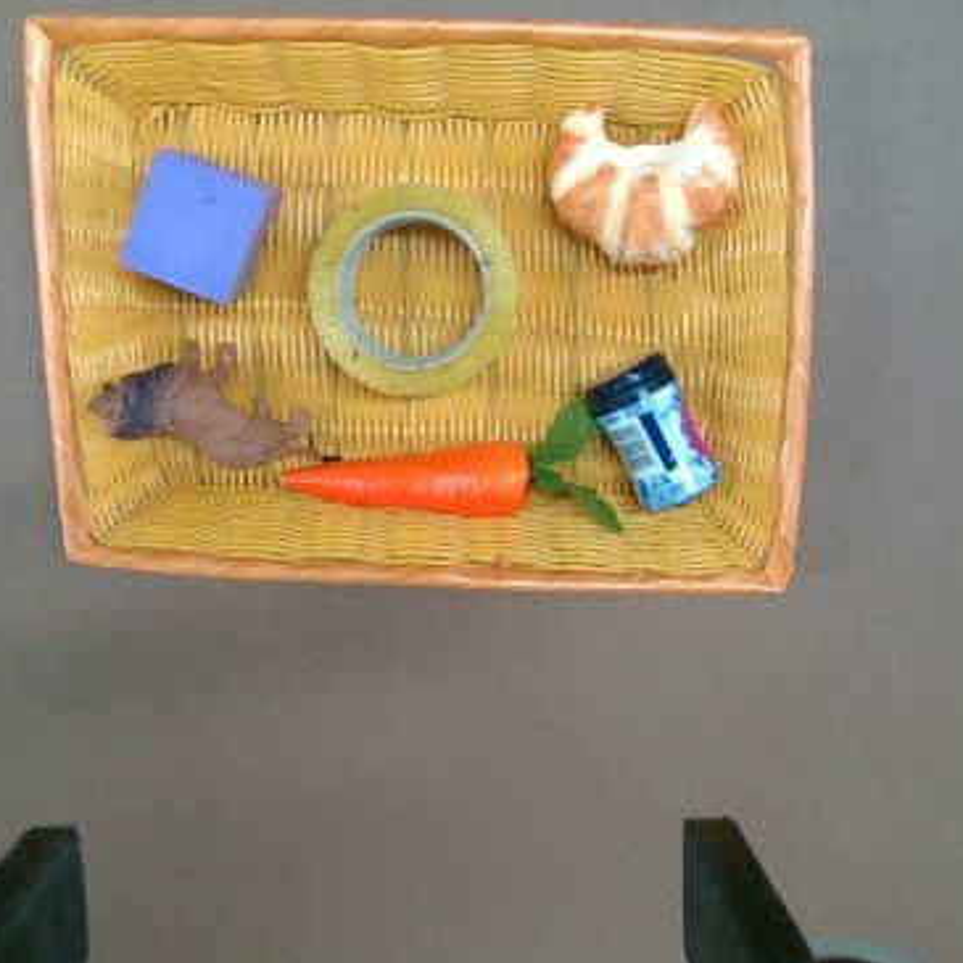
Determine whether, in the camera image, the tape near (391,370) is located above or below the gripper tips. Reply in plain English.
The tape near (391,370) appears above the gripper tips in the camera image.
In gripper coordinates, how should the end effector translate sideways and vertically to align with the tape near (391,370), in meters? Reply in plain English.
You'd move 0.019 m to the left and 0.065 m up.
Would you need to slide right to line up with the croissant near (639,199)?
yep
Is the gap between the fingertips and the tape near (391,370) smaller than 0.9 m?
yep
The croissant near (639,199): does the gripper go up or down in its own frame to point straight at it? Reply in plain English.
Shift up.
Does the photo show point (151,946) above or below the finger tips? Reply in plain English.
Point (151,946) appears below the finger tips in the photo.
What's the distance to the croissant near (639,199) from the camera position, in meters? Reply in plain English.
Estimated at 0.527 m.
